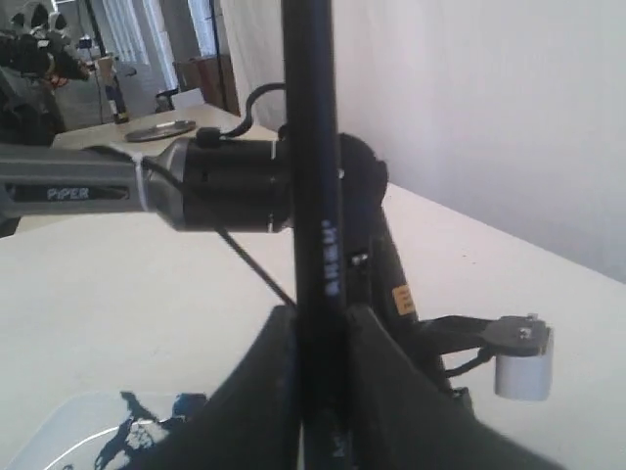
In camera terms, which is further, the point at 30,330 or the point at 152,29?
the point at 152,29

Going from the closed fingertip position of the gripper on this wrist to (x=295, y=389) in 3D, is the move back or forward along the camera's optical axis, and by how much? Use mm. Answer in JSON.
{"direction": "back", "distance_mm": 24}

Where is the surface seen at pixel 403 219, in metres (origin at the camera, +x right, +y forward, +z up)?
(0.140, 0.739, -0.009)

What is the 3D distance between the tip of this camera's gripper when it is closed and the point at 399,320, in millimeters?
158

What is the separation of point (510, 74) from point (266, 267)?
421 millimetres

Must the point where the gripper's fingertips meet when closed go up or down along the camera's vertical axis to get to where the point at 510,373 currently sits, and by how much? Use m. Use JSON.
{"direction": "down", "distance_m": 0.041}

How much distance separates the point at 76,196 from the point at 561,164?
0.566m

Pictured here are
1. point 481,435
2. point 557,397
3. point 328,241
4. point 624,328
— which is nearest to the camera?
point 481,435

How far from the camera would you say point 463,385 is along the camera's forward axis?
407mm

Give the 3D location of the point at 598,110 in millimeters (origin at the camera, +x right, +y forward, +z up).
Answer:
(322, 547, 116)

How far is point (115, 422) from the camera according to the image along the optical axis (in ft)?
1.393

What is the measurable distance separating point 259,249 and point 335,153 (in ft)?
2.102

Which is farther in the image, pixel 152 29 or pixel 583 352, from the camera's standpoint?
pixel 152 29

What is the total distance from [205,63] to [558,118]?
102.11 inches

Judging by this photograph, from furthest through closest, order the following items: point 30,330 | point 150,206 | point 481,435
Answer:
1. point 30,330
2. point 150,206
3. point 481,435

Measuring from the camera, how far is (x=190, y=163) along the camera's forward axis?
0.278 m

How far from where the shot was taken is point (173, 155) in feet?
0.917

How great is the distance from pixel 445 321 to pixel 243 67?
2056mm

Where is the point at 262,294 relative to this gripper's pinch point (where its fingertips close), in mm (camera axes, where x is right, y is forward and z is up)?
(-63, 482, -67)

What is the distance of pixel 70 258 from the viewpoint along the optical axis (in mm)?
828

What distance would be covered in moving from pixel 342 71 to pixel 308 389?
1.103m

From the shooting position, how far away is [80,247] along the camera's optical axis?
2.854 feet

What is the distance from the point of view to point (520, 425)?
0.362 metres

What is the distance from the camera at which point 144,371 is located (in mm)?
498

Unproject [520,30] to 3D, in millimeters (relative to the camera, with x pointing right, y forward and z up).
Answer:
(265, 618, 232)

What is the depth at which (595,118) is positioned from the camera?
1.820ft

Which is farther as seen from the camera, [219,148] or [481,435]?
[219,148]
